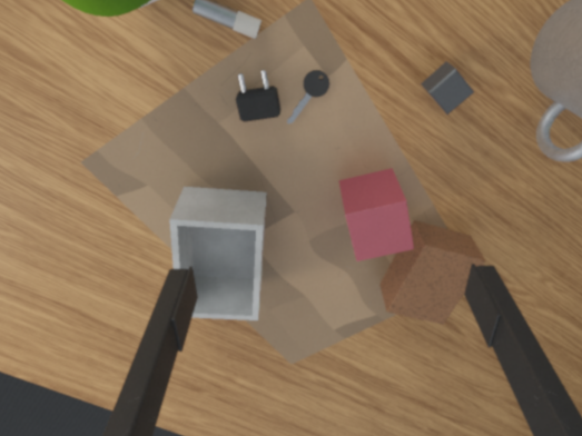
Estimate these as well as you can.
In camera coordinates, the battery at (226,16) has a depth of thirty-three centimetres.
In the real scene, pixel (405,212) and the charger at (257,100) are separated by fifteen centimetres, point to point.
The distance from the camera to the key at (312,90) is thirty-seven centimetres.
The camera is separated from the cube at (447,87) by thirty-four centimetres.
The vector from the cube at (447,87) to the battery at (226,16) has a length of eighteen centimetres.
